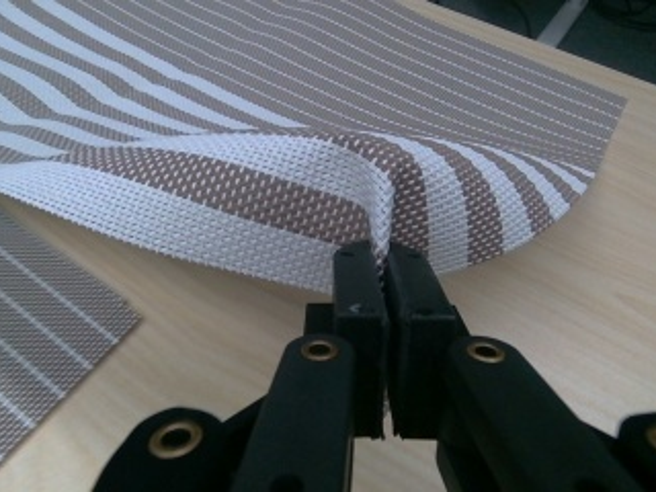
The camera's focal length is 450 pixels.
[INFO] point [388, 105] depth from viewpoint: 10.5 in
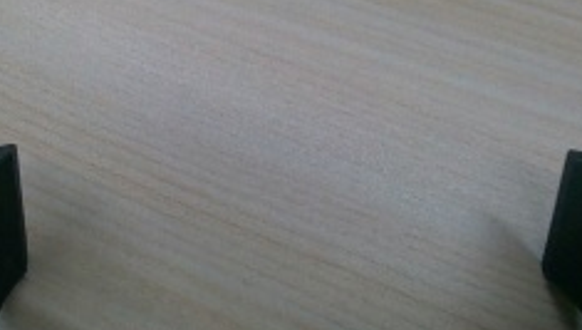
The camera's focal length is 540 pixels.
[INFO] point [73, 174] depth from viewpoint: 3.9 in
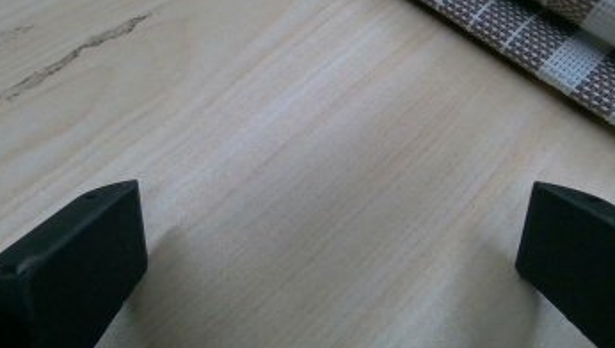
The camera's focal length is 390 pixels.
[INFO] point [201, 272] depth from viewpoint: 3.8 in
